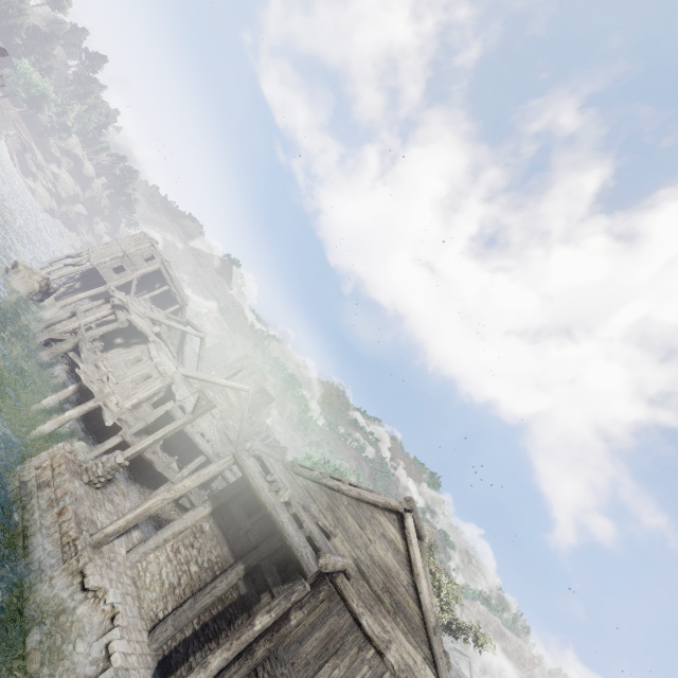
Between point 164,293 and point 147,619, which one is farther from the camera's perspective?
point 164,293

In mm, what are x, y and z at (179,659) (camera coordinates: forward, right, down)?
(9750, -4586, 9217)

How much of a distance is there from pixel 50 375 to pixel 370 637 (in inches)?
799

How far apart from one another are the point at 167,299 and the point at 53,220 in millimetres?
41609

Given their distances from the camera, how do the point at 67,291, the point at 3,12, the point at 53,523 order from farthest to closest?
the point at 3,12
the point at 67,291
the point at 53,523

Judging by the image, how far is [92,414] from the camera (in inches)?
698

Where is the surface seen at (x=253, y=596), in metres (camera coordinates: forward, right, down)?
(10.56, -2.66, 8.04)

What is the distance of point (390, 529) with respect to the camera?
453 inches

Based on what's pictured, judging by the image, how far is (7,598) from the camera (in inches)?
323

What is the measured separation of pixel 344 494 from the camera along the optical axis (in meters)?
12.4

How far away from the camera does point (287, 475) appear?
1312 centimetres

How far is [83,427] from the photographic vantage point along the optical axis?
16938mm

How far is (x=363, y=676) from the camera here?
9.21 meters

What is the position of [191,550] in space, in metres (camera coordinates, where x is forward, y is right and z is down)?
(11.66, -5.08, 7.27)

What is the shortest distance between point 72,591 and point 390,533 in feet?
30.2

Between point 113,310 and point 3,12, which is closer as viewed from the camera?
point 113,310

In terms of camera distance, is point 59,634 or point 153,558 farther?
point 153,558

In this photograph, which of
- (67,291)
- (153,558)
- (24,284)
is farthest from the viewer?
(67,291)

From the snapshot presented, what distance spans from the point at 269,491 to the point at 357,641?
4.84m

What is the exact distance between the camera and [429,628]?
31.9 ft

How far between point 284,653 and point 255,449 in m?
5.69

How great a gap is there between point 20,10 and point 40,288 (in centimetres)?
9104

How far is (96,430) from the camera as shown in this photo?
57.5 ft
